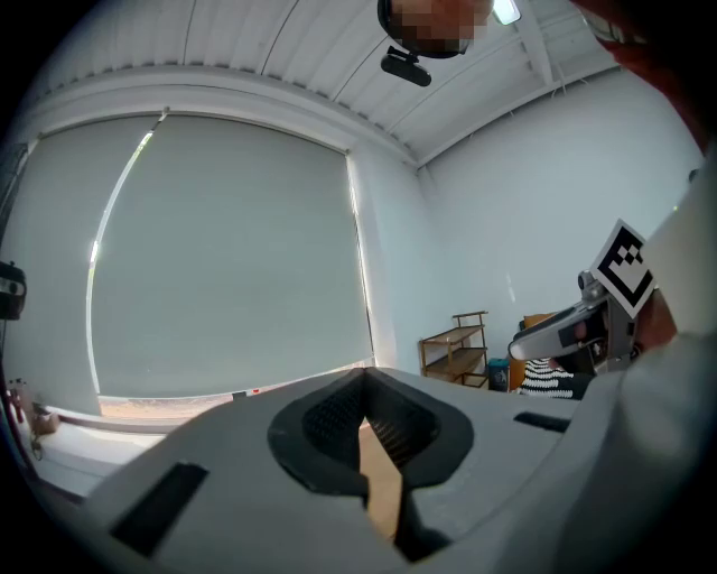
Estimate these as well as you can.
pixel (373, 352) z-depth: 1.24 metres
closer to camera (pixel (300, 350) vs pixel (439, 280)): pixel (300, 350)
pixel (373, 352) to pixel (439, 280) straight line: 1.01 metres
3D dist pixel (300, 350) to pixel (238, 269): 0.58 metres
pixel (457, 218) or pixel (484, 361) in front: pixel (484, 361)
